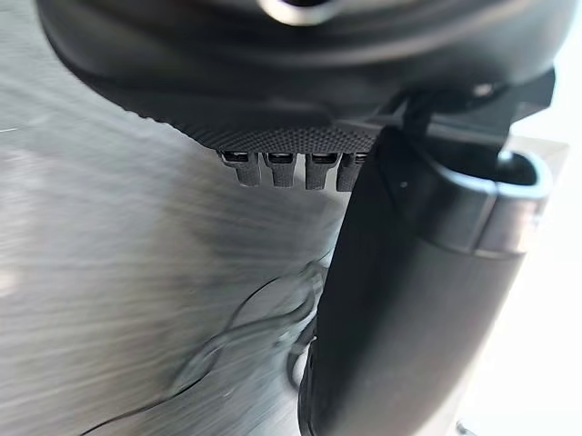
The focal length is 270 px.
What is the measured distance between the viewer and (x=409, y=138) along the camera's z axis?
44 millimetres

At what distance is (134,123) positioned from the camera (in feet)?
2.025

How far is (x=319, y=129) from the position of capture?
6.1 centimetres

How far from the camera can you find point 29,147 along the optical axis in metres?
0.491

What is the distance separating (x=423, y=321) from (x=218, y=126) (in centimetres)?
5.9

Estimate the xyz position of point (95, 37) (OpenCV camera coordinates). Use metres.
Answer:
(-0.033, -0.030, 0.042)

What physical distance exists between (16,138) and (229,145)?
0.650m

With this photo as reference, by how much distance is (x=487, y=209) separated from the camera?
1.58 inches

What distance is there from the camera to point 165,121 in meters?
0.062

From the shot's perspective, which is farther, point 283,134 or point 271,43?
point 283,134

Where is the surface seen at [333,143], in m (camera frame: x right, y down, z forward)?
(0.007, -0.023, 0.071)

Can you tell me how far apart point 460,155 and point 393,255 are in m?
0.019

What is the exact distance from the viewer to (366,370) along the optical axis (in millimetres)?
53

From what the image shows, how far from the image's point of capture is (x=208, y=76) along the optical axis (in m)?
0.047

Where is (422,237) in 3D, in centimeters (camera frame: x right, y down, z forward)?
(1.8, 0.1, 4.2)

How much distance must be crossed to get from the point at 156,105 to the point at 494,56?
5.9 cm

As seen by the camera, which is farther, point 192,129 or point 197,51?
point 192,129

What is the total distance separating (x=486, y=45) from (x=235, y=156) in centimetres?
8.3

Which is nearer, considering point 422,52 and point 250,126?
point 422,52

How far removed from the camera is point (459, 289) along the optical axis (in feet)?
0.146

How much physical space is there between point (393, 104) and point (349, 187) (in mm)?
81
